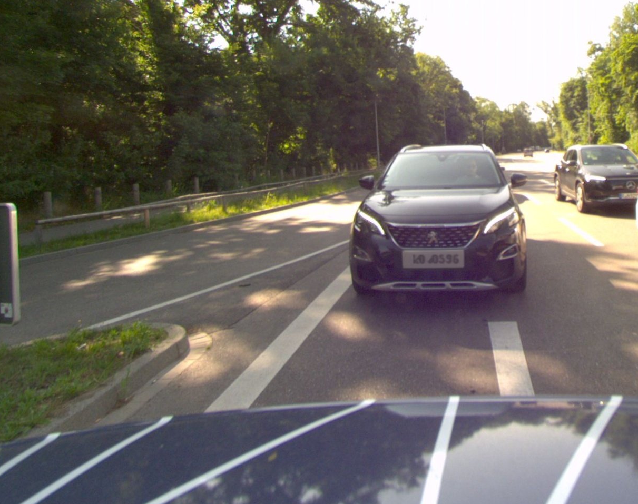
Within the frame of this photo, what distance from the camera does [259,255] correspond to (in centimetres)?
940

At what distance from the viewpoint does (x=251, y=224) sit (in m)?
14.1

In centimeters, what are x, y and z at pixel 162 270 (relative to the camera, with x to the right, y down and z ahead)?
(-236, 21, 903)

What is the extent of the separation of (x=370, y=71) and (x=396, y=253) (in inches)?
1184

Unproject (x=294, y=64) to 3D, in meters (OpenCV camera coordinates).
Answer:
(-1.42, -11.35, 29.29)

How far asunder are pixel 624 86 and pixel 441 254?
48562 mm

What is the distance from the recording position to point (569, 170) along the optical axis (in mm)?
10778

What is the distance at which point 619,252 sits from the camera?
6726 mm

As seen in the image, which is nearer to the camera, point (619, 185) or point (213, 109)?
point (619, 185)

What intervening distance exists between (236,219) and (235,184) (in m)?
12.7

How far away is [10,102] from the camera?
683 inches

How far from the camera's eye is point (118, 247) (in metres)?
11.6

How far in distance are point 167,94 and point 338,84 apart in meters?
12.1

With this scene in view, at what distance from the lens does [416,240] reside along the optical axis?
425 centimetres

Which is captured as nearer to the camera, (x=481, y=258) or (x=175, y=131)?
(x=481, y=258)

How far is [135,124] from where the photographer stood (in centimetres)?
2279

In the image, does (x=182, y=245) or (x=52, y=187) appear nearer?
(x=182, y=245)

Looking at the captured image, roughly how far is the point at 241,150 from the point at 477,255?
80.2 feet

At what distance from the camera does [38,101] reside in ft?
58.7

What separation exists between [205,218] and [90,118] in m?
7.75

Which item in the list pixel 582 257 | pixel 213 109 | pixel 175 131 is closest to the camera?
pixel 582 257

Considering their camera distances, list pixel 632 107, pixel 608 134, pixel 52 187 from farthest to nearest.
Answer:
pixel 608 134 → pixel 632 107 → pixel 52 187

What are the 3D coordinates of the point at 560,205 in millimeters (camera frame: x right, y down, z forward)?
(6733, -1140, 12324)
